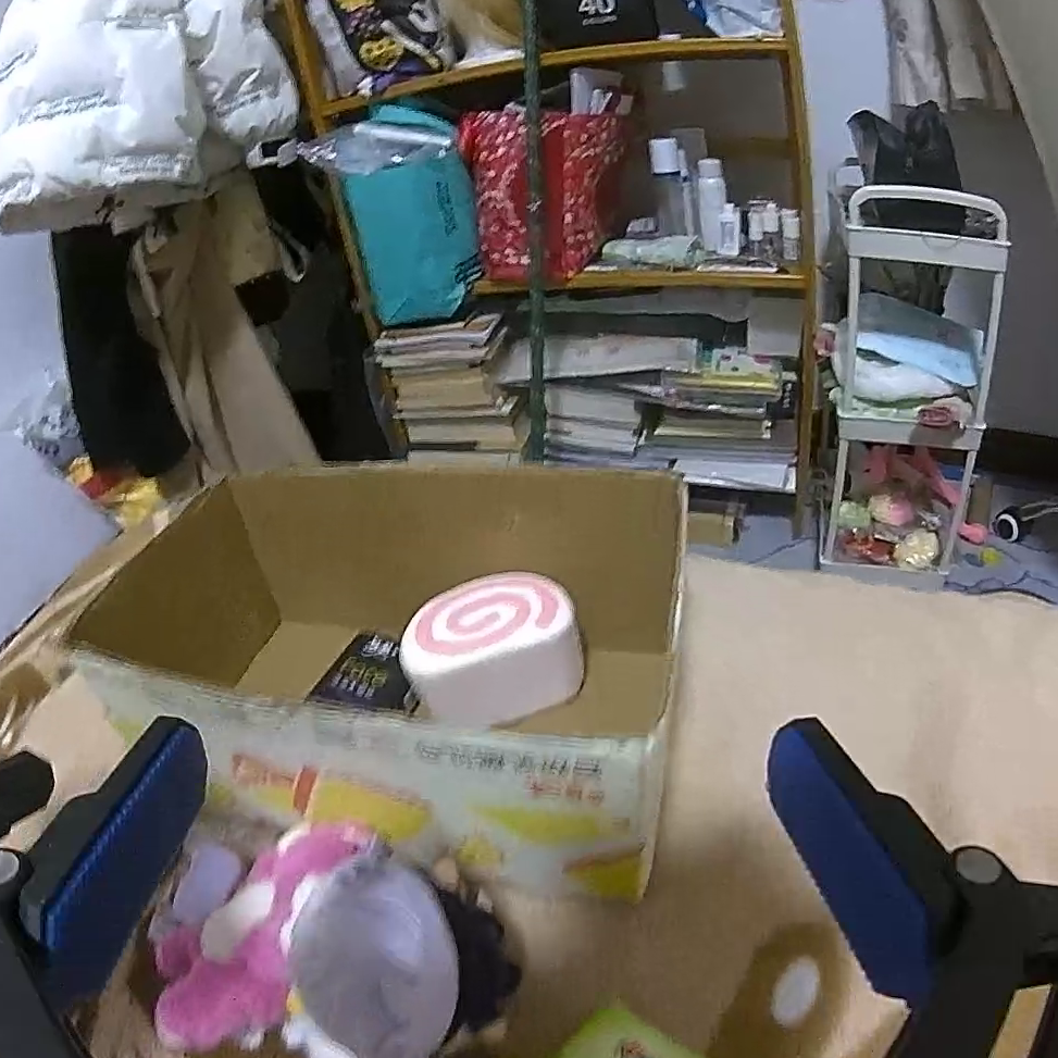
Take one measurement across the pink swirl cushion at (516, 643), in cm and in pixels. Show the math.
Real span ≈ 7.9 cm
Endpoints: (408, 680), (578, 623)
Span in pixels = sqrt((578 - 408)^2 + (680 - 623)^2) = 179 px
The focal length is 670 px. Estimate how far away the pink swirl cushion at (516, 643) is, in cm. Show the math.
Distance from the camera = focal length * real span / span in pixels = 670 * 7.9 / 179 = 29.6 cm
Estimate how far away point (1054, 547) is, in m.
0.82
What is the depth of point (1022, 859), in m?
0.19
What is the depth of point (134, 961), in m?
0.23
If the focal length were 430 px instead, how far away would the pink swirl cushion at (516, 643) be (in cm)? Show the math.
Distance from the camera = focal length * real span / span in pixels = 430 * 7.9 / 179 = 19.0 cm
